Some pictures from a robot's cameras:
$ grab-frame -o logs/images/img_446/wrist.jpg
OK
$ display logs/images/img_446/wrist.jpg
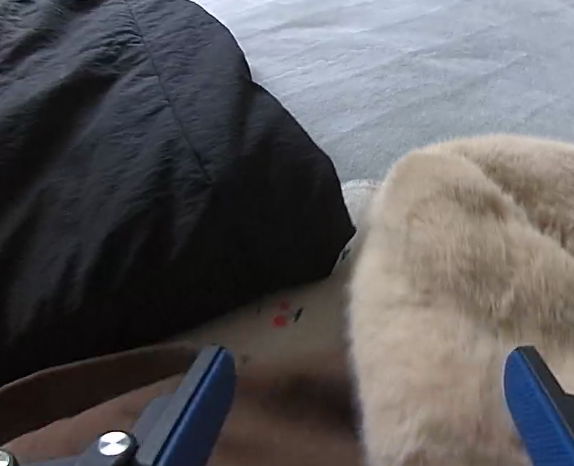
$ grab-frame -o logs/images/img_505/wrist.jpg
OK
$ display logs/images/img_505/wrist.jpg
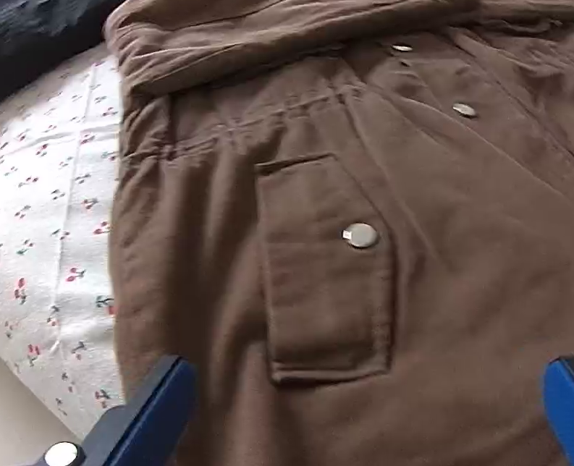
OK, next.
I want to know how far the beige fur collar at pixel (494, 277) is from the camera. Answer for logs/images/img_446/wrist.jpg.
136 millimeters.
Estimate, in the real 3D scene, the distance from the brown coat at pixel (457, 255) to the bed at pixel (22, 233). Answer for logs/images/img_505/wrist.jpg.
I'd say 284 millimeters.
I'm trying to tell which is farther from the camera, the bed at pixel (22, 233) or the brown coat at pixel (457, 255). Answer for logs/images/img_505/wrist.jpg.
The bed is more distant.
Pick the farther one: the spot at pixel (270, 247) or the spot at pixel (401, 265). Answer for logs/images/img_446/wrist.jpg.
The spot at pixel (270, 247) is the more distant one.
